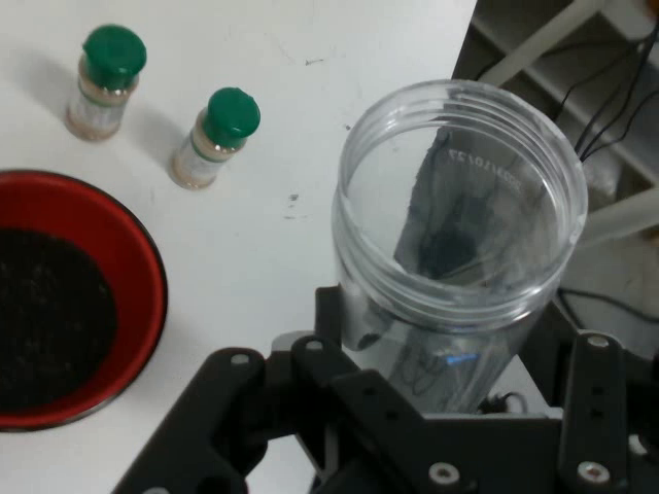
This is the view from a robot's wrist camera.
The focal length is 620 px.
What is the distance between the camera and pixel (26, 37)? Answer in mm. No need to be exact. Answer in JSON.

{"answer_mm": 467}

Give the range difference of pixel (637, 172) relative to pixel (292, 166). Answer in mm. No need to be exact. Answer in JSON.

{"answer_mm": 825}

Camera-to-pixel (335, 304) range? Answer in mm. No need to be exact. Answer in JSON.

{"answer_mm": 179}

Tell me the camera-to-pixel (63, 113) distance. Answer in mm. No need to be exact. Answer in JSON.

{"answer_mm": 463}

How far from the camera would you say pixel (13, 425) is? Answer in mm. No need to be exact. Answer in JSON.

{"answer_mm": 337}

